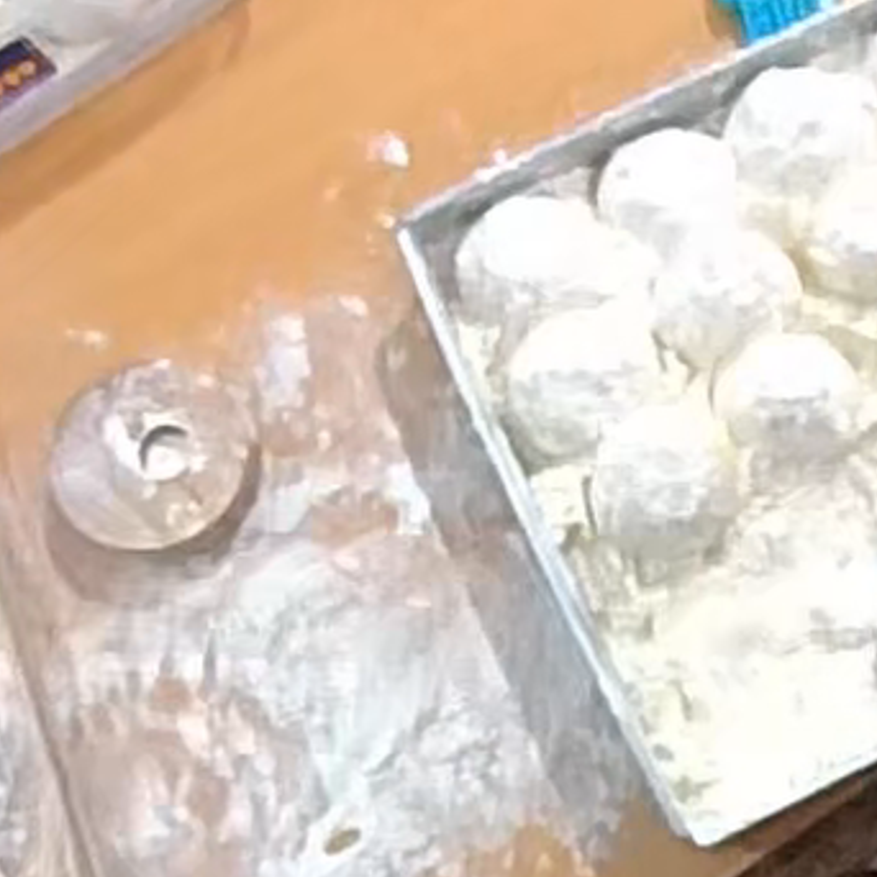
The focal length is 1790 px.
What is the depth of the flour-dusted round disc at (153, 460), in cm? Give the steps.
Opposite edges: (49, 457), (259, 455)
True size ≈ 7.1 cm
Size in the image = √((259 − 49)² + (457 − 455)²) = 210 px
Distance from the camera = focal length × true size / size in the image = 1790 × 7.1 / 210 = 60.5 cm
